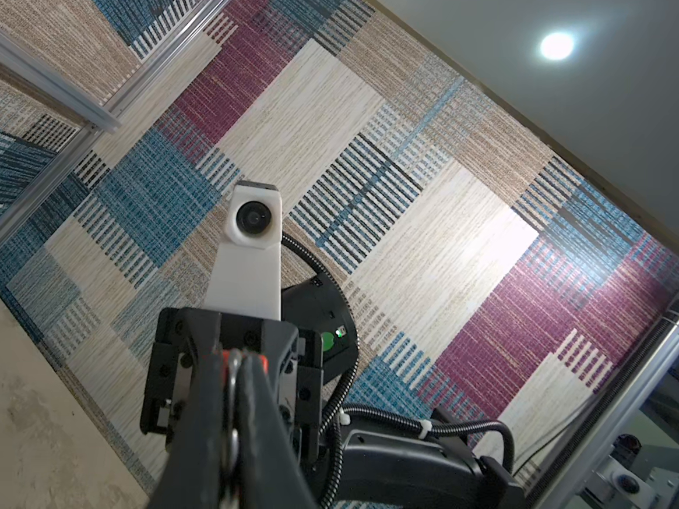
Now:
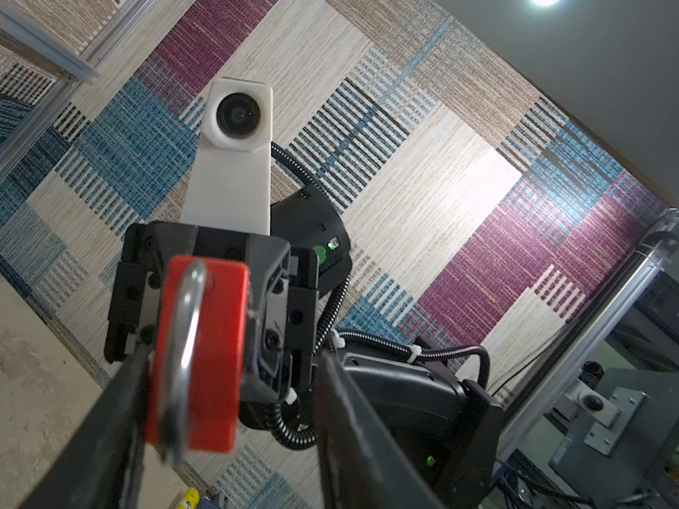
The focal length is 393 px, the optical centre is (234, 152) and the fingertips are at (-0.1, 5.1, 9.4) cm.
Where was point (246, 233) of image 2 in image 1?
[261, 319]
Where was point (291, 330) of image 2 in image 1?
[300, 406]
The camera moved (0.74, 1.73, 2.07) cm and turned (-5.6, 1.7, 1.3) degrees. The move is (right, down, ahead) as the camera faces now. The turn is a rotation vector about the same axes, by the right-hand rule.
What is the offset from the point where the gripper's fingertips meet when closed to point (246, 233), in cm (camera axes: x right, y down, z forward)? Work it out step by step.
In image 1: (261, 319)
Lens distortion: small, but non-square pixels can throw off triangulation
Depth by eye ≈ 19.0 cm
Right of the camera ≈ 0.6 cm
Down from the camera ≈ 3.7 cm
From the fingertips = (right, down, depth) - fingertips = (0.6, 3.7, 19.0) - (-0.1, 5.1, 9.4) = (0.7, -1.4, 9.6) cm
If I closed now, would that point be between the fingertips? no
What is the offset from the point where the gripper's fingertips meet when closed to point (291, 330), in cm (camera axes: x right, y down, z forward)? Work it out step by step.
In image 1: (300, 406)
Lens distortion: small, but non-square pixels can throw off triangulation
Depth by eye ≈ 20.0 cm
Right of the camera ≈ 2.9 cm
Down from the camera ≈ 8.5 cm
From the fingertips = (right, down, depth) - fingertips = (2.9, 8.5, 20.0) - (-0.1, 5.1, 9.4) = (3.0, 3.4, 10.6) cm
If I closed now, would that point be between the fingertips? no
